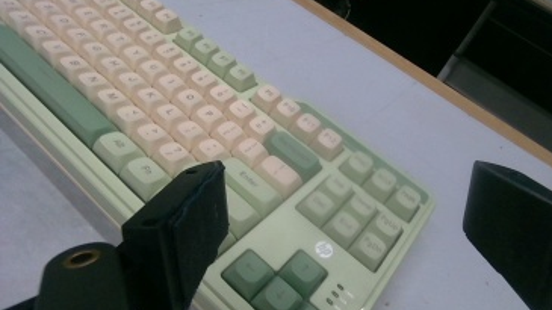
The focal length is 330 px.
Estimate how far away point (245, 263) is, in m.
0.156
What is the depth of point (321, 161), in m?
0.222
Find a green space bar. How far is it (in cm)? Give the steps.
Pixel: (38, 76)
Opposite edges: (38, 98), (60, 74)
Size in pixels = √((60 - 38)² + (98 - 74)²) = 33 px
True size ≈ 1.8 cm
Distance = focal length · true size / size in pixels = 330 · 1.8 / 33 = 18.0 cm
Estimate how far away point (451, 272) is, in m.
0.234
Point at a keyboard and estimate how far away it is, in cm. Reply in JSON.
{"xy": [136, 100], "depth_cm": 20.5}
